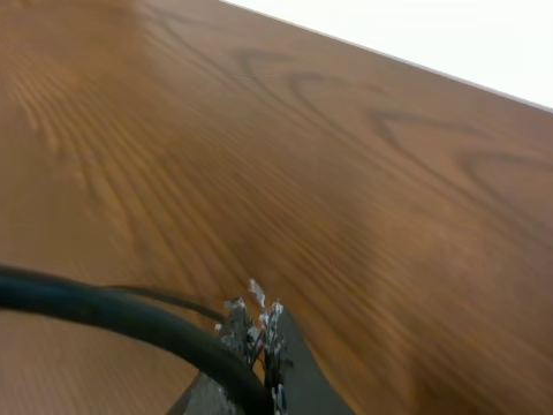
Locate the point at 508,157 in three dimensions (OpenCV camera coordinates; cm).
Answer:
(19.0, -4.1, 31.7)

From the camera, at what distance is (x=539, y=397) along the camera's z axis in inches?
7.93

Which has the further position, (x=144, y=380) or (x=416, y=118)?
(x=416, y=118)

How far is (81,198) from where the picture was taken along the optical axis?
32.0 centimetres

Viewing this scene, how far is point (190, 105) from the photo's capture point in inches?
15.89

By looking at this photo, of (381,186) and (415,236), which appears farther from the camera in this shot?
(381,186)

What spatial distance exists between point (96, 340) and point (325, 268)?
159 mm

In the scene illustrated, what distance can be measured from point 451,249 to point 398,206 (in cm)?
4.8

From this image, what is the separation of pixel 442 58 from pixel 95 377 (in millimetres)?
420

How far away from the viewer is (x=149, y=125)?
1.269 feet

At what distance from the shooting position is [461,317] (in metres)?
0.23

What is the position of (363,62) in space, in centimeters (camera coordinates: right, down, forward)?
(9.9, -16.6, 43.3)

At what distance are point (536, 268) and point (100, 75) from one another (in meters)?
0.50

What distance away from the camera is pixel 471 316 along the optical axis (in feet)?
0.76

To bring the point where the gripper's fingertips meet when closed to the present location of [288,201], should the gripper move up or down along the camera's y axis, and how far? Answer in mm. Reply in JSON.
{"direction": "up", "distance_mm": 39}

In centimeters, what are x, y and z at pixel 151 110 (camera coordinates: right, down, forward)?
(-13.9, -10.8, 40.5)

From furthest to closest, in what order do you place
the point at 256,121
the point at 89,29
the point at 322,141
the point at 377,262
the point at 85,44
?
the point at 89,29 > the point at 85,44 > the point at 256,121 > the point at 322,141 > the point at 377,262

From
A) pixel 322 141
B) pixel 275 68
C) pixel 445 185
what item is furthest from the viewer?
pixel 275 68

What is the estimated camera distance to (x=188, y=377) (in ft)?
0.71

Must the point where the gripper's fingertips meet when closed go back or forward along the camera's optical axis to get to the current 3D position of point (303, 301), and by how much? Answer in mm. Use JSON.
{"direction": "forward", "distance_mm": 150}

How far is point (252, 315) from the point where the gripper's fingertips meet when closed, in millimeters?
149

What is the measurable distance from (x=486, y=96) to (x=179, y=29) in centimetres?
41.4

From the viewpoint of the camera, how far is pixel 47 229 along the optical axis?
0.30 m

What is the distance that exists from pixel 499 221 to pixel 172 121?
0.31 meters

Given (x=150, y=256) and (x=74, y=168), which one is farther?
(x=74, y=168)

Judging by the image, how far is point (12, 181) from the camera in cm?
34.3

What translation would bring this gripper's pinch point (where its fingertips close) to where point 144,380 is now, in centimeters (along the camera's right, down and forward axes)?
(-7.2, 6.9, 12.2)
